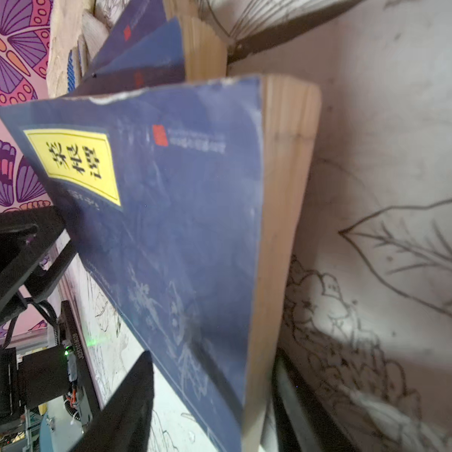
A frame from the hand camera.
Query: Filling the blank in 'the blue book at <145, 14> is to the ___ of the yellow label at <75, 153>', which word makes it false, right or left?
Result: left
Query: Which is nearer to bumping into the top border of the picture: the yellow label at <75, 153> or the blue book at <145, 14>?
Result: the blue book
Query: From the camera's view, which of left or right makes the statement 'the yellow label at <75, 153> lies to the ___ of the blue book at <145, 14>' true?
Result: left
